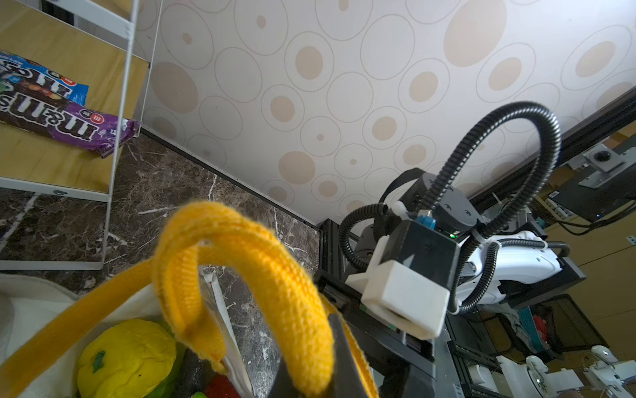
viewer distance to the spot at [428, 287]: 10.3 centimetres
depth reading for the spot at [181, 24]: 44.0 centimetres
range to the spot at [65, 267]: 30.6 centimetres
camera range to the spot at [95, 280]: 31.9 centimetres
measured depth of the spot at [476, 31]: 41.7 centimetres
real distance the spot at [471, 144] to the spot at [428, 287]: 9.3 centimetres
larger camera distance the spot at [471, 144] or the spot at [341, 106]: the spot at [341, 106]
